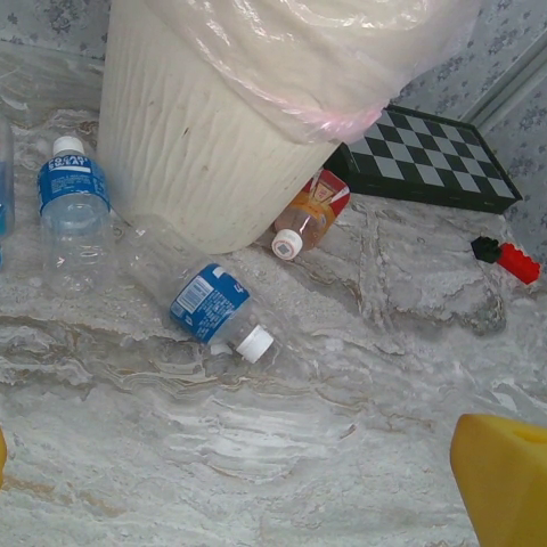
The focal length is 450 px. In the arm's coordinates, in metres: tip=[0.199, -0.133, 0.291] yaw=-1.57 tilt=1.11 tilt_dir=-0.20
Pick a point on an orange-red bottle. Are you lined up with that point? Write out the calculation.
Orange-red bottle: at (307, 219)
Spot straight below the gripper: (79, 545)
Error right in the picture ≈ 0.184 m
Error up in the picture ≈ 0.311 m
Picture right, in the arm's axes = (cos(yaw), sin(yaw)) = (cos(-1.57), sin(-1.57)) = (0.001, -1.000)
Picture up, in the arm's axes = (-sin(yaw), cos(yaw)) = (1.000, 0.001)
Move = error right × picture right + error up × picture up = 0.184 × (0.001, -1.000) + 0.311 × (1.000, 0.001) = (0.311, -0.184) m
New position = tip + move = (0.199, -0.133) + (0.311, -0.184) = (0.510, -0.317) m
Distance to move = √(0.311² + (-0.184)²) = 0.361 m
Lined up (within 0.02 m)? 0.361 ≥ 0.02, so no
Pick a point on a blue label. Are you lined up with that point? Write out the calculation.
Blue label: at (212, 295)
Spot straight below the gripper: (79, 545)
Error right in the picture ≈ 0.072 m
Error up in the picture ≈ 0.183 m
Picture right, in the arm's axes = (cos(yaw), sin(yaw)) = (cos(-1.57), sin(-1.57)) = (0.001, -1.000)
Picture up, in the arm's axes = (-sin(yaw), cos(yaw)) = (1.000, 0.001)
Move = error right × picture right + error up × picture up = 0.072 × (0.001, -1.000) + 0.183 × (1.000, 0.001) = (0.183, -0.072) m
New position = tip + move = (0.199, -0.133) + (0.183, -0.072) = (0.382, -0.205) m
Distance to move = √(0.183² + (-0.072)²) = 0.197 m
Lined up (within 0.02 m)? 0.197 ≥ 0.02, so no
